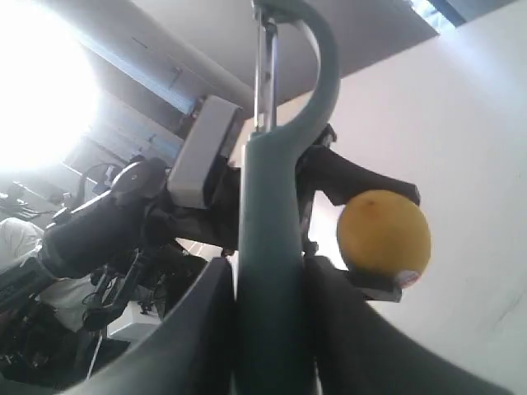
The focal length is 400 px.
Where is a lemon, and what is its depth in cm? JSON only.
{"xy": [384, 233], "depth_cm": 23.5}
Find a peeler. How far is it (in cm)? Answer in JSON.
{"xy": [272, 248], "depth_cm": 10.5}
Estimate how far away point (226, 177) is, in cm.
30.0
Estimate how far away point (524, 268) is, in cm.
41.1
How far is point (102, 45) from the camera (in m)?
2.516
